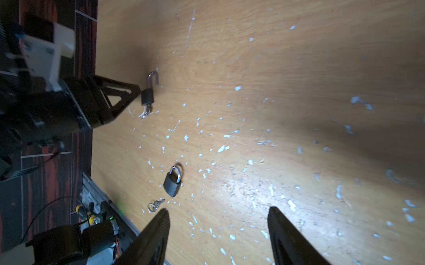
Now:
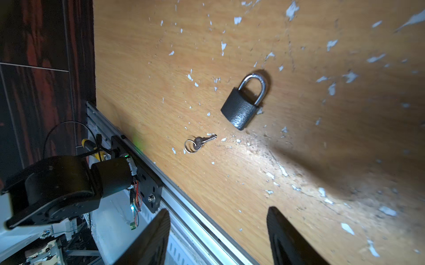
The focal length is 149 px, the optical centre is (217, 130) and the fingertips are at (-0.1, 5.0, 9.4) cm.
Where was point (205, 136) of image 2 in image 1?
[159, 200]
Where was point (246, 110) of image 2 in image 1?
[173, 186]
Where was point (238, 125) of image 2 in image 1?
[172, 195]
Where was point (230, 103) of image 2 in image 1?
[166, 181]
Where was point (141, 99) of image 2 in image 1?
[123, 173]
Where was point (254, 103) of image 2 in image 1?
[176, 182]
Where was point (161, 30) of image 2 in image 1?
[134, 133]
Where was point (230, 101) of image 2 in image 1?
[166, 180]
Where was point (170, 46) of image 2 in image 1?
[139, 143]
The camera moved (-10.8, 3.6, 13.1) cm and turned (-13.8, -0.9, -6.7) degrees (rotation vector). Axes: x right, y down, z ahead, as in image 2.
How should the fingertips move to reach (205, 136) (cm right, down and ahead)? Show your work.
In image 1: (159, 200)
Lens distortion: small
Corrected for the turn = (159, 200) rotated by (13.8, 0.9, 6.7) degrees = (161, 153)
Disparity in x = 161 - 205 = -44 px
Pixels from centre = 161 - 217 = -56 px
Depth = (focal length × move right - pixels from centre × move ahead) / disparity = (149 × (-10.8) - (-56) × 13.1) / (-44) = (-1609.2 - (-733.6)) / (-44) = -875.6 / (-44) = 19.9 cm
Right of the camera = (x - centre x) × depth / focal length = (205 - 217) × 19.9 / 149 = -1.6 cm
Down from the camera = (y - centre y) × depth / focal length = (136 - 130) × 19.9 / 149 = 0.8 cm
From the fingertips = (right, down, depth) - fingertips = (-1.6, 0.8, 19.9) - (-0.1, 5.0, 9.4) = (-1.5, -4.2, 10.5) cm
Between the fingers? no
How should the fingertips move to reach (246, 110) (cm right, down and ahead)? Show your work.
In image 1: (173, 186)
Lens distortion: small
Corrected for the turn = (173, 186) rotated by (13.8, 0.9, 6.7) degrees = (174, 143)
Disparity in x = 174 - 246 = -72 px
Pixels from centre = 174 - 217 = -43 px
Depth = (focal length × move right - pixels from centre × move ahead) / disparity = (149 × (-10.8) - (-43) × 13.1) / (-72) = (-1609.2 - (-563.3)) / (-72) = -1045.9 / (-72) = 14.5 cm
Right of the camera = (x - centre x) × depth / focal length = (246 - 217) × 14.5 / 149 = 2.8 cm
Down from the camera = (y - centre y) × depth / focal length = (110 - 130) × 14.5 / 149 = -1.9 cm
From the fingertips = (right, down, depth) - fingertips = (2.8, -1.9, 14.5) - (-0.1, 5.0, 9.4) = (2.9, -6.9, 5.1) cm
Between the fingers? no
